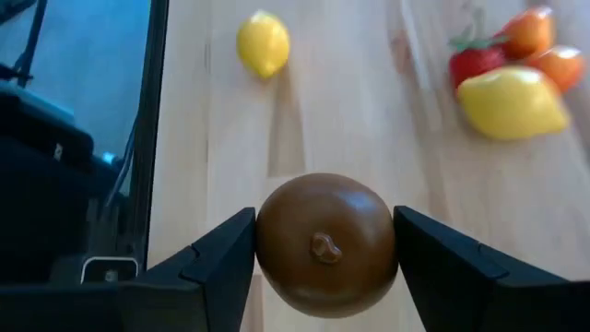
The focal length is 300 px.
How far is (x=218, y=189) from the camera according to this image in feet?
0.776

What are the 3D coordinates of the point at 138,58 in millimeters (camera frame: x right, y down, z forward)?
(-166, -109, 302)

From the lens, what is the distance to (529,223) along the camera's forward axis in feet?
0.603

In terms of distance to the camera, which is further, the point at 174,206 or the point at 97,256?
the point at 174,206

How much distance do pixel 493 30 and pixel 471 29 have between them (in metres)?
0.016

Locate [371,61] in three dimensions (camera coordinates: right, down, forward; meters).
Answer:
(0.058, -0.085, 0.242)

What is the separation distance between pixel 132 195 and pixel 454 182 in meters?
0.251

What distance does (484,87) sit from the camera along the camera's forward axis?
181 mm

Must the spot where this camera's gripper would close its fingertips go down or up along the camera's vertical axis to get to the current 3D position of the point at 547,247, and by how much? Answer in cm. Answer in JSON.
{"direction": "down", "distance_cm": 3.1}

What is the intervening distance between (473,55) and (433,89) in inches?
1.35

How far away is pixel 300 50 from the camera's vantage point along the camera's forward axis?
260 mm

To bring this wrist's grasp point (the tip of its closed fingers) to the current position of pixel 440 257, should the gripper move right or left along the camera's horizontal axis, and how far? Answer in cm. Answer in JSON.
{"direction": "right", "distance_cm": 2.4}

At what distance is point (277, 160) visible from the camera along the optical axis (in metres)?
0.233

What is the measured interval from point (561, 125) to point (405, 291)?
0.457ft

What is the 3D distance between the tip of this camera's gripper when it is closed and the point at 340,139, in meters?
0.126

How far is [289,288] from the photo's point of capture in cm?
8.4

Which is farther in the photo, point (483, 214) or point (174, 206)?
point (174, 206)

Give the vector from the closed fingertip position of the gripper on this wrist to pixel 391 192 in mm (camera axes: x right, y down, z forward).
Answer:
(52, 0, 98)

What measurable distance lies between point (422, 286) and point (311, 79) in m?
0.198

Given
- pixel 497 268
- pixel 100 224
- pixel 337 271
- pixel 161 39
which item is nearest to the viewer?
pixel 497 268

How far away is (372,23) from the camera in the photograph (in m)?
0.253

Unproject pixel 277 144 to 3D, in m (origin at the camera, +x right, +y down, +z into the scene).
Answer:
(-0.019, -0.017, 0.237)

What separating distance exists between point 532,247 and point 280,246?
0.579ft

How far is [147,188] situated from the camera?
0.821 ft

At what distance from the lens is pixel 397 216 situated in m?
0.098

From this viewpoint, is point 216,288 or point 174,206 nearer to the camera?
point 216,288

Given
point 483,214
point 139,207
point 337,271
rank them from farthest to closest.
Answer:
point 139,207
point 483,214
point 337,271
